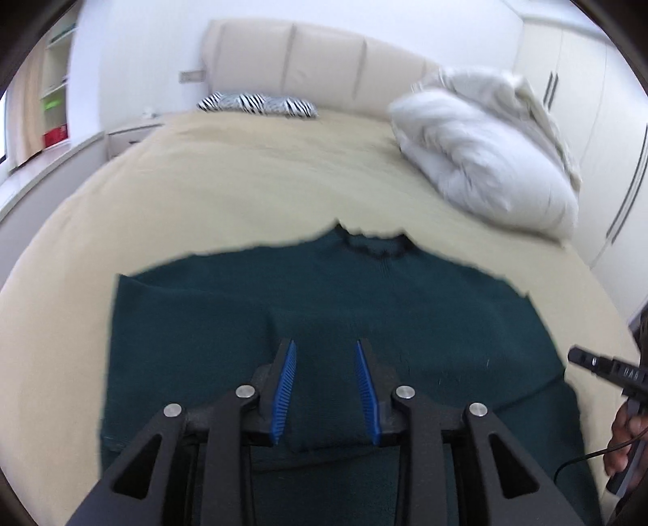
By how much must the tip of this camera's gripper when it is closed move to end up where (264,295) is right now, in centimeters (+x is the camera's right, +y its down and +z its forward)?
(-4.7, -2.2, 6.6)

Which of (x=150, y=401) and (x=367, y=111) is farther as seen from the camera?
(x=367, y=111)

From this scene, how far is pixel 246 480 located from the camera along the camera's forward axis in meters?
0.04

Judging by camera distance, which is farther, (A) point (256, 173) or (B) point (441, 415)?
(A) point (256, 173)

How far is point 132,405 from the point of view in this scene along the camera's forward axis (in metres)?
0.10

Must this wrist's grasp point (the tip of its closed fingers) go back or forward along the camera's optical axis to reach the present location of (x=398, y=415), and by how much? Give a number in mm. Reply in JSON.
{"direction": "back", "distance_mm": 62}

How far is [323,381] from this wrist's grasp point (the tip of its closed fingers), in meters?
0.04

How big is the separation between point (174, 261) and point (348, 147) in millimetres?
660

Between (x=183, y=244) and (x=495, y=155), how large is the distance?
22.34 inches

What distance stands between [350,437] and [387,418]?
80 mm

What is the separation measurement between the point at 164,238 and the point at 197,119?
2.763 feet

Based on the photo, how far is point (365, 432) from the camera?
0.433 ft

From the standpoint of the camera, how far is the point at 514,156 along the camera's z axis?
1.197 feet

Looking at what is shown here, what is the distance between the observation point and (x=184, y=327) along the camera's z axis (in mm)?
156

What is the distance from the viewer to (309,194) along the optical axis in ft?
1.21

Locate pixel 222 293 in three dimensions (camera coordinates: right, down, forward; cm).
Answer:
(-8.0, 1.0, 18.5)

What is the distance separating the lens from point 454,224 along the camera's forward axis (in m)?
0.42

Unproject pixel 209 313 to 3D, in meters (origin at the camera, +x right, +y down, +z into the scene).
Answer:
(-0.084, 0.024, 0.169)

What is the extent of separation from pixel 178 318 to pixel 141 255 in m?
0.11

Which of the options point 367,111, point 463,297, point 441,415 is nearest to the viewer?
point 441,415

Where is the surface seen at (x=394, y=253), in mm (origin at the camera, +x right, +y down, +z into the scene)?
(82, -31, 282)

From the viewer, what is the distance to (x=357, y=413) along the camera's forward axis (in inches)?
5.55

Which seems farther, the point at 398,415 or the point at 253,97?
the point at 253,97

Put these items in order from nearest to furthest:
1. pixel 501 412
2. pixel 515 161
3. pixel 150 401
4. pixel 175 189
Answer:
pixel 150 401 < pixel 501 412 < pixel 175 189 < pixel 515 161

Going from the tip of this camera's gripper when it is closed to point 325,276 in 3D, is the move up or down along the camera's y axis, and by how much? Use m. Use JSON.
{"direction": "up", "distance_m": 0.039}

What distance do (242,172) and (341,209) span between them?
19.0 centimetres

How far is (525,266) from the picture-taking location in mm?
382
